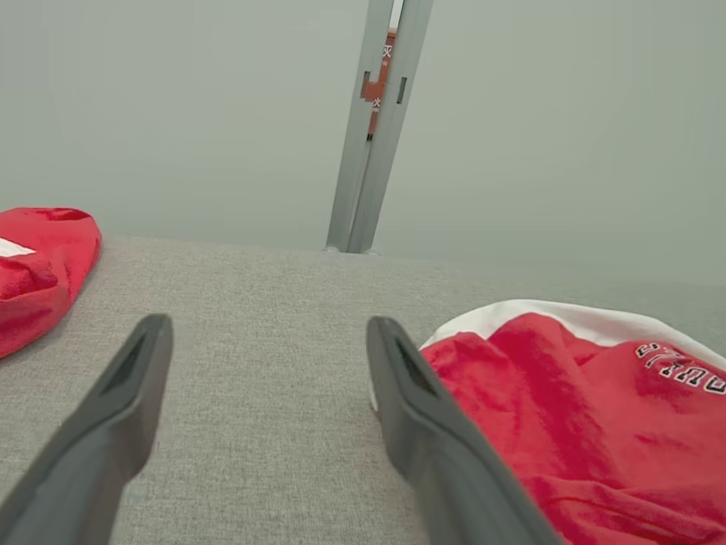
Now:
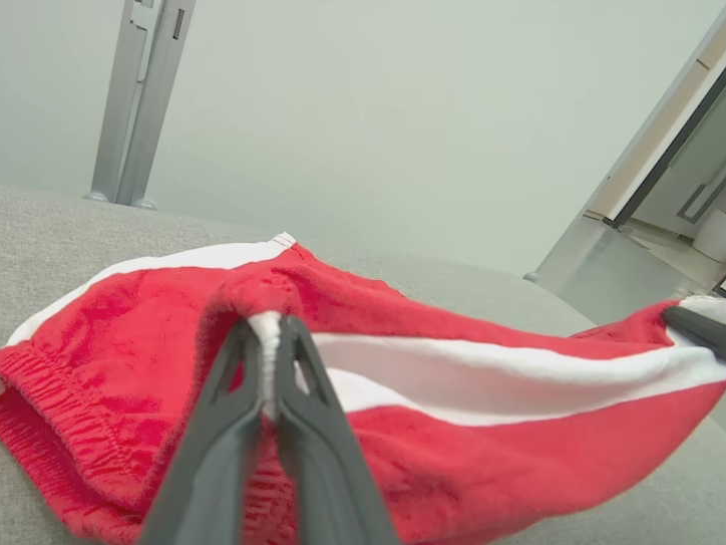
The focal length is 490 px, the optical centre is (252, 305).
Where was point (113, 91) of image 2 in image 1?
[345, 158]
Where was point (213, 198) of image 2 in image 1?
[436, 242]
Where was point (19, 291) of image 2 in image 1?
[324, 327]
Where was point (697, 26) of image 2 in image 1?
out of view
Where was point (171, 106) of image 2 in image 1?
[396, 163]
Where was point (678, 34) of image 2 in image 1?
out of view
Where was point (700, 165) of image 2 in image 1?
out of view
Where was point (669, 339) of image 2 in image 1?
out of view
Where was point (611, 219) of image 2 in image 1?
out of view
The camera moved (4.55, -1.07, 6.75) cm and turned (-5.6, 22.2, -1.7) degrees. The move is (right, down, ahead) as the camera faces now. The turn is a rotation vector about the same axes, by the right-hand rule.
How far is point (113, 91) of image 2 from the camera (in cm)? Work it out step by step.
Same point in image 1: (345, 158)
Lens distortion: small
Without the rotation = (345, 158) rotated by (5.6, -22.2, 1.7) degrees = (158, 104)
Shift in x = 158 − 113 = 45 px
Pixels from centre = 158 − 252 = -94 px
Depth = (focal length × move right − pixels from centre × move ahead) / shift = (490 × 4.55 − (-94) × 6.75) / 45 = (2229.5 − (-634.5)) / 45 = 2864 / 45 = 63.6 cm
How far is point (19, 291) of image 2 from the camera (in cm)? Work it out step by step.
Same point in image 1: (324, 327)
Lens distortion: small
Without the rotation = (324, 327) rotated by (5.6, -22.2, 1.7) degrees = (131, 278)
Shift in x = 131 − 19 = 112 px
Pixels from centre = 131 − 252 = -121 px
Depth = (focal length × move right − pixels from centre × move ahead) / shift = (490 × 4.55 − (-121) × 6.75) / 112 = (2229.5 − (-816.75)) / 112 = 3046.25 / 112 = 27.2 cm
